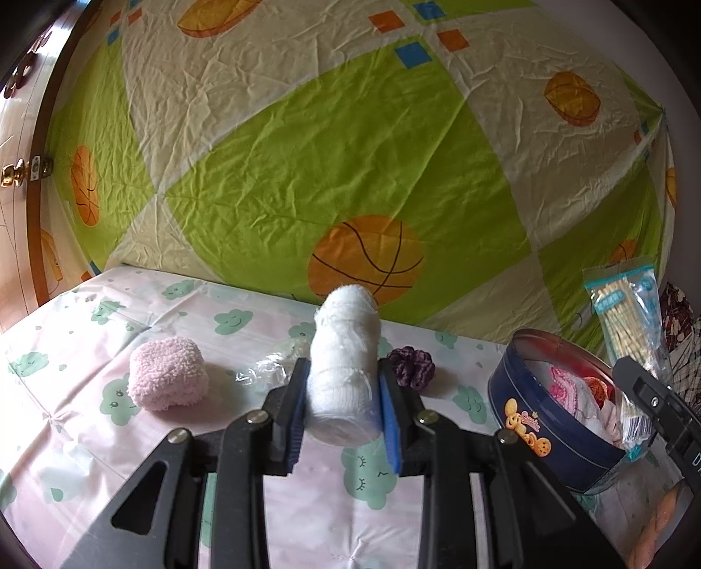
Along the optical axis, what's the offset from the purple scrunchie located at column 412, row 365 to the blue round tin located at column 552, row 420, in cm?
-10.3

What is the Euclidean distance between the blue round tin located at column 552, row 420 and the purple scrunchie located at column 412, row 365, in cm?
16.0

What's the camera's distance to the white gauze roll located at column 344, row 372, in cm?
10.0

